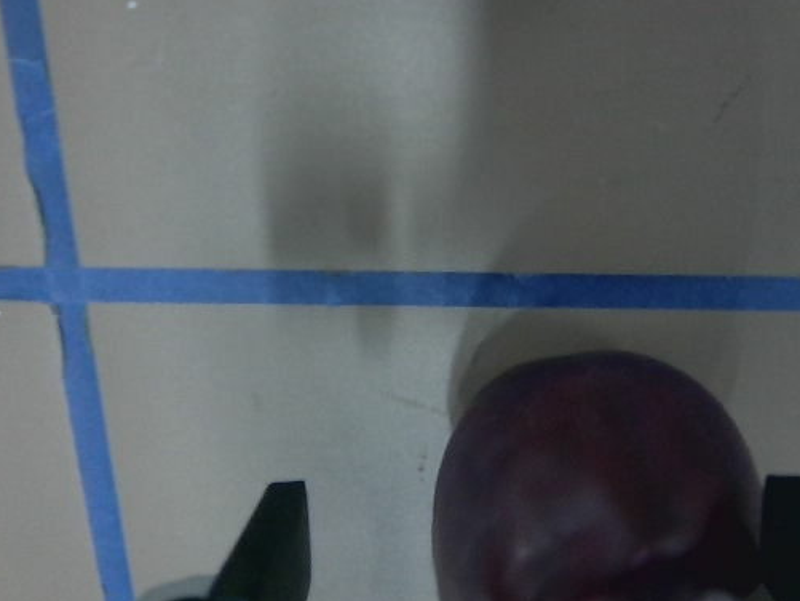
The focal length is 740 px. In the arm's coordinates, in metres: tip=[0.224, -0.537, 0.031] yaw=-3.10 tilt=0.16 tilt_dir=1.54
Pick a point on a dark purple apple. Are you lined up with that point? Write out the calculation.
Dark purple apple: at (598, 488)
Where the gripper would land: (529, 494)
Error right in the image ≈ 0.013 m
Error up in the image ≈ 0.007 m
Image right, in the arm's axes = (cos(yaw), sin(yaw)) = (cos(-3.10), sin(-3.10)) = (-0.999, -0.042)
Image up, in the arm's axes = (-sin(yaw), cos(yaw)) = (0.042, -0.999)
Move = error right × image right + error up × image up = 0.013 × (-0.999, -0.042) + 0.007 × (0.042, -0.999) = (-0.013, -0.008) m
Target = tip + move = (0.224, -0.537) + (-0.013, -0.008) = (0.211, -0.545) m
Distance to move = √((-0.013)² + (-0.008)²) = 0.015 m
Lined up (within 0.02 m)? 0.015 < 0.02, so yes
